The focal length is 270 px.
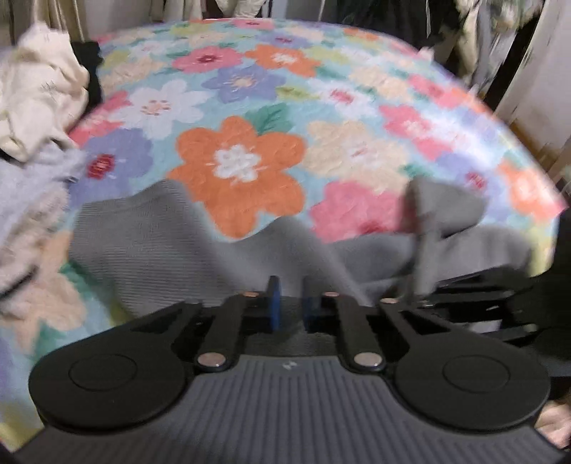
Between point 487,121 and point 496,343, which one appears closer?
point 496,343

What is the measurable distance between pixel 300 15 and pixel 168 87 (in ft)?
3.981

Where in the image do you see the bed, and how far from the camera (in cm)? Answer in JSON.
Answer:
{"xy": [249, 106], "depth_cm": 38.3}

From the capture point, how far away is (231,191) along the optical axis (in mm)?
287

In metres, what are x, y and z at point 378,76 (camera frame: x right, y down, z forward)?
(0.216, -0.352, 0.546)

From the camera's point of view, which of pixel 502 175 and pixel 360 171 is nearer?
pixel 360 171

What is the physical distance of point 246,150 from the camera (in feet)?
1.069

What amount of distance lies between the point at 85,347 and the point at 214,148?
0.300m

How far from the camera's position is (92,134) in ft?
1.034

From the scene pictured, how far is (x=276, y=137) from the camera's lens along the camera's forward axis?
1.143 feet

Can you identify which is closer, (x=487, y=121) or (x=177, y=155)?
(x=177, y=155)

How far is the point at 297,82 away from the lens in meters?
0.453

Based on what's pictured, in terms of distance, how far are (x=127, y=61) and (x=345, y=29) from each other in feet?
2.555

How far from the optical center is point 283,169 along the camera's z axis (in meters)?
0.316

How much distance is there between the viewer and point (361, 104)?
0.443 m

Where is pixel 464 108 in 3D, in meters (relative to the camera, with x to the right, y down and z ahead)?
(0.474, -0.311, 0.557)

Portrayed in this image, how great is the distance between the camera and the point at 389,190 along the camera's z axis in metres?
0.325

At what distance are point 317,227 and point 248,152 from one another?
13.0cm
